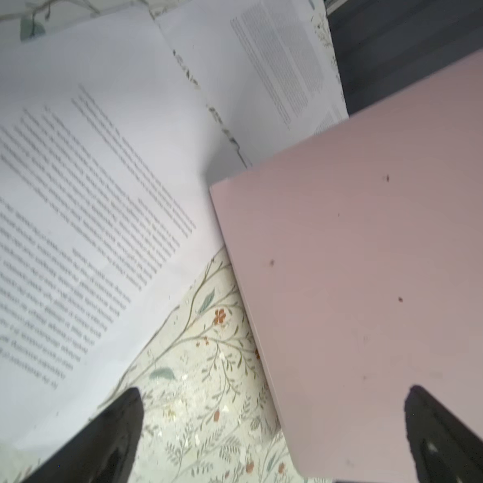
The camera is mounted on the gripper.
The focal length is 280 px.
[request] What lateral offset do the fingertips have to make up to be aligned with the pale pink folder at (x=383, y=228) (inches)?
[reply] right: 3
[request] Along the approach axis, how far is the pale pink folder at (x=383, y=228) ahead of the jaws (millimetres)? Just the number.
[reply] 122
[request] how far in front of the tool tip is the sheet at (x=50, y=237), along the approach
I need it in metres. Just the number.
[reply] 0.12
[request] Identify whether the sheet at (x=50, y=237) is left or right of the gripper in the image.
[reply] left
